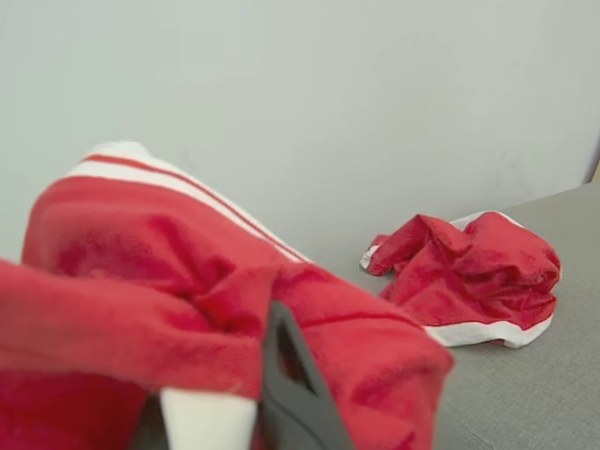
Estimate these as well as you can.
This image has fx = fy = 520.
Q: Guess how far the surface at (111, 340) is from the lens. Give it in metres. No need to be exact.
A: Its depth is about 0.07 metres.
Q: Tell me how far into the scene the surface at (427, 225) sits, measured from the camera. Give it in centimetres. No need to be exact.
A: Roughly 63 centimetres.
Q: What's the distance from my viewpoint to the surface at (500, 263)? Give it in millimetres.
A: Approximately 554 millimetres.
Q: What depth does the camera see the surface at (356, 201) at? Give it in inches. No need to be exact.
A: I'd estimate 42 inches.
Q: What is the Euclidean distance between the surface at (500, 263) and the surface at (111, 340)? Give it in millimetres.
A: Looks like 533 millimetres.
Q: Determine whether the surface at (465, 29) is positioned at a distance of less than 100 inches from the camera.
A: Yes.
